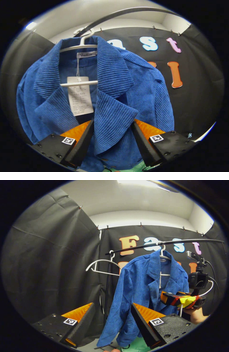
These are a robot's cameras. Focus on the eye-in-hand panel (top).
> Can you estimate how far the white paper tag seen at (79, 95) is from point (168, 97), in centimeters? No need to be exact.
Around 21 centimeters.
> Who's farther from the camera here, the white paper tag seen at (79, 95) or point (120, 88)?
The white paper tag seen at (79, 95).
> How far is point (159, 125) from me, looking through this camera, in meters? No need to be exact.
Around 0.13 meters.
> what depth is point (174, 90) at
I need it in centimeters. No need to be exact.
Around 60 centimeters.
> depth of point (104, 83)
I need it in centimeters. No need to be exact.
Around 12 centimeters.
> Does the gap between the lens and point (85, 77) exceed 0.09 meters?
Yep.
